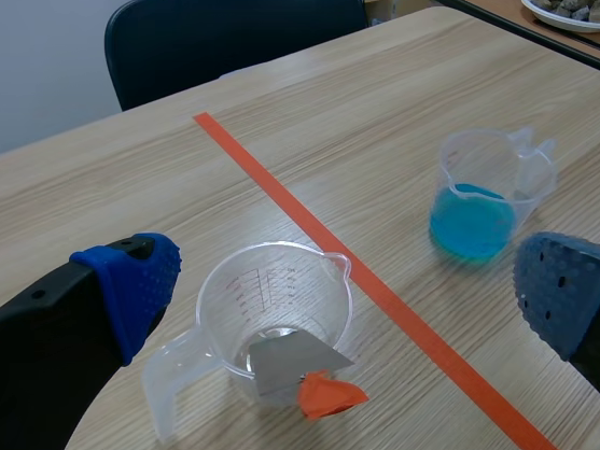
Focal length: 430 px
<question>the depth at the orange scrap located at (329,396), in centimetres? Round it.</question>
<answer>14 centimetres</answer>
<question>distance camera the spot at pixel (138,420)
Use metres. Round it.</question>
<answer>0.29 metres</answer>
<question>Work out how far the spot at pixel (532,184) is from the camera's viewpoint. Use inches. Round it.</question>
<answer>14 inches</answer>
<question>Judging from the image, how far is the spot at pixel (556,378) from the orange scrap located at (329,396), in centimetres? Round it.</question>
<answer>25 centimetres</answer>
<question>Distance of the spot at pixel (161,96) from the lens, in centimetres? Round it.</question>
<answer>62 centimetres</answer>
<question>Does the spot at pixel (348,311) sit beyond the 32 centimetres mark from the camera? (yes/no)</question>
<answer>no</answer>
